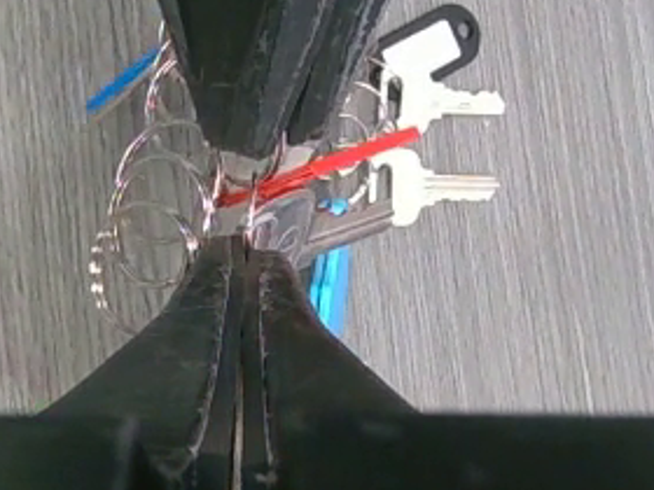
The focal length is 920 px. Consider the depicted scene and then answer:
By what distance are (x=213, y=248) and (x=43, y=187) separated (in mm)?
120

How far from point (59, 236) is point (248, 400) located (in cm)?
17.3

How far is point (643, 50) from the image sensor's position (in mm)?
354

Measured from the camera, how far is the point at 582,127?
33.9cm

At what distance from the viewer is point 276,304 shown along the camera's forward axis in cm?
11.4

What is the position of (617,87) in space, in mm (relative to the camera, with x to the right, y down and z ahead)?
(109, -60, 347)

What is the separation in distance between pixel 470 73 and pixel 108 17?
127 millimetres

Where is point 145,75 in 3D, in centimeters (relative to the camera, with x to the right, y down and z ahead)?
(-5.2, -4.9, 25.8)

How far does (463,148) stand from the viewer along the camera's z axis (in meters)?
0.312

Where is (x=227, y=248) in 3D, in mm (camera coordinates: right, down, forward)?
(-16, 0, 142)

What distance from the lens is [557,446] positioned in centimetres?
3.5

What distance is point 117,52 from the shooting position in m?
0.256

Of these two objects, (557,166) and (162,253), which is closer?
(162,253)

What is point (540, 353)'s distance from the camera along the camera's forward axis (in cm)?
32.6

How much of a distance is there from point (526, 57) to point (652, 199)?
0.250ft

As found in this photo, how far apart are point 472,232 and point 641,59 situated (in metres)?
0.105

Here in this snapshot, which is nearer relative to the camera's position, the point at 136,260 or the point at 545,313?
the point at 136,260

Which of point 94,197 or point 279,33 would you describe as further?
point 94,197

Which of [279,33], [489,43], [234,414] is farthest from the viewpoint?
[489,43]

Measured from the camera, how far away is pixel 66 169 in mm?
248

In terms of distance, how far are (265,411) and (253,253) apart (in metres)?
0.059

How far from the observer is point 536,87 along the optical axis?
0.328 meters

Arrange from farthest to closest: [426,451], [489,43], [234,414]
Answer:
[489,43], [234,414], [426,451]
